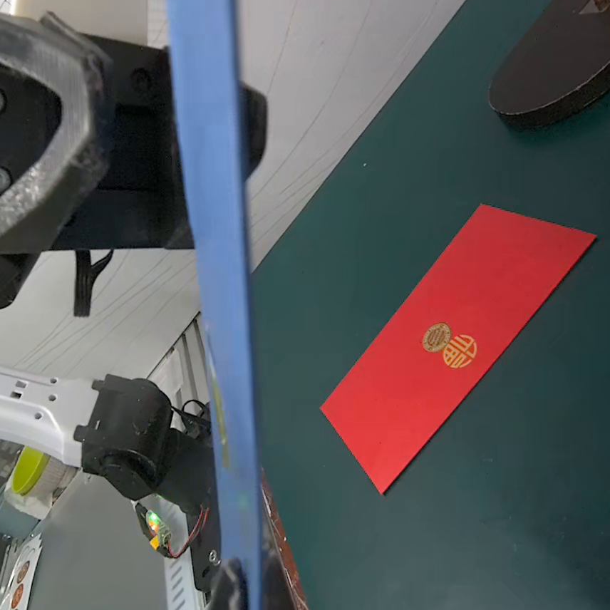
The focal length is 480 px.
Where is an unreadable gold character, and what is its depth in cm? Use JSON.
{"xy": [460, 350], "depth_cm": 29.1}
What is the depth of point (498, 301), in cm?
29.1
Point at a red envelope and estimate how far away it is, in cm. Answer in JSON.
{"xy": [507, 283], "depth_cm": 29.3}
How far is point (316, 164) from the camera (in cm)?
59.6
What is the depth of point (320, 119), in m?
0.58
